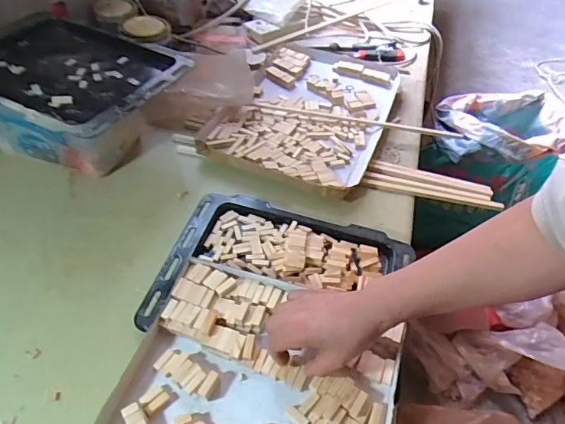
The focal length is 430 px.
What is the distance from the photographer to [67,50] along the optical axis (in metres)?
0.80

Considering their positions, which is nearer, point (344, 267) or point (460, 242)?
point (460, 242)

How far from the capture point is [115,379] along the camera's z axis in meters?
0.54

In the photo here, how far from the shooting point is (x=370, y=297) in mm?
456

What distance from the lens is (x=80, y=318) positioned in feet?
1.97

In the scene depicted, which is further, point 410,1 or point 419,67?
point 410,1

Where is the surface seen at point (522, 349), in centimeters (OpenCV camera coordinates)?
(64.2, 36.8, 115.4)

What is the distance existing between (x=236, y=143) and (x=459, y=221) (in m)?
0.85

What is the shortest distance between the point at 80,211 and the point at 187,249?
0.666 feet

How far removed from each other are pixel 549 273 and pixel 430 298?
103mm

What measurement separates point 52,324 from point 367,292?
0.43 meters

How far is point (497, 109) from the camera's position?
129.5 centimetres

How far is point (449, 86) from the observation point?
2.58 metres

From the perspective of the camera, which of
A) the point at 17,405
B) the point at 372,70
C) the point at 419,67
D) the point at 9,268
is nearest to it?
the point at 17,405

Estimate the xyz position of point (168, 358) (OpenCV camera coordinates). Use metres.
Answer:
(-0.139, 0.180, 0.528)

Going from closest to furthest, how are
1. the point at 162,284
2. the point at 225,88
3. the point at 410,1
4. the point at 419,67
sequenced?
the point at 162,284 → the point at 225,88 → the point at 419,67 → the point at 410,1

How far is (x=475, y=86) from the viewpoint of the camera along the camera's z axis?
2.64 metres

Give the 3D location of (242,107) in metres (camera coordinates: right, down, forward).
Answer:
(-0.087, -0.226, 0.932)

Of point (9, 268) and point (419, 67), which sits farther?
point (419, 67)

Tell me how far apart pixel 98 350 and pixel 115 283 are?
10.5cm

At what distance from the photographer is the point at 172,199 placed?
0.77m

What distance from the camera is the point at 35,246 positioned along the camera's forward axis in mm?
693

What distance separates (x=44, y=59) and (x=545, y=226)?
2.695 ft
